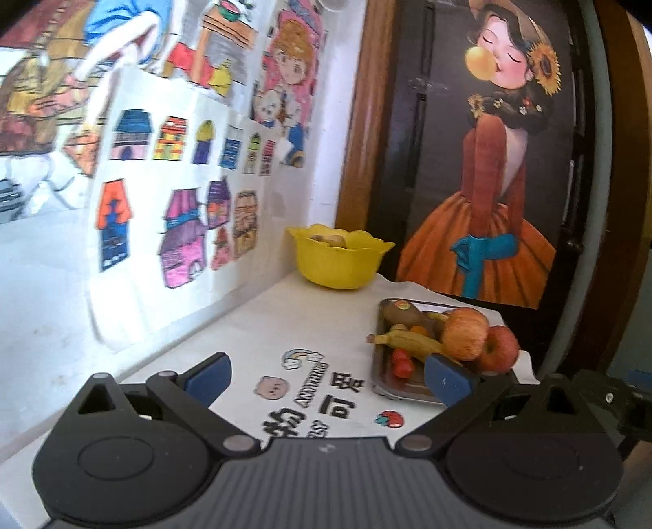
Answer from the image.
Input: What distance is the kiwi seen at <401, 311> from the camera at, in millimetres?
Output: Around 461 millimetres
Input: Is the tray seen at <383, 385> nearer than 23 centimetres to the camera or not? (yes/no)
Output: No
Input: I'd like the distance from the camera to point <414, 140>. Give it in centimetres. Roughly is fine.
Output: Around 84 centimetres
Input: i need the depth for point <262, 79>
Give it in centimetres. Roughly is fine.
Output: Around 37 centimetres
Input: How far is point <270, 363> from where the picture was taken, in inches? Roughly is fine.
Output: Around 14 inches
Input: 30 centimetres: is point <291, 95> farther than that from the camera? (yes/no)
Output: Yes
